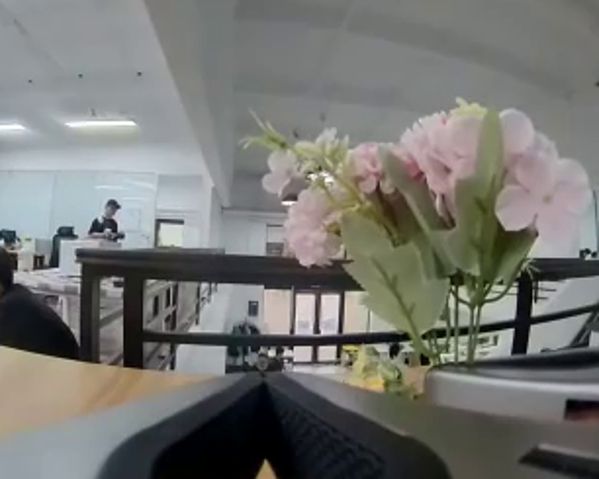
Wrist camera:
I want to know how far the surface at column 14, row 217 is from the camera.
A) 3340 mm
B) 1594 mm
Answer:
A)
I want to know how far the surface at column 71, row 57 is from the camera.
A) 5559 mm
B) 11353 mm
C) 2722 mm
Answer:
C)
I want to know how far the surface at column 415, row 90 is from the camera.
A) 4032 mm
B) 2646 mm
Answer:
A)
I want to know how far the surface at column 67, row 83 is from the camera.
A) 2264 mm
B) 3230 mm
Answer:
B)
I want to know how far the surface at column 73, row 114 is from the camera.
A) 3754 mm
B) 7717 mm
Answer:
A)
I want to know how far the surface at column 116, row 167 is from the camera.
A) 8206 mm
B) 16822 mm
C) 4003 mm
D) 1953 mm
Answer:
C)
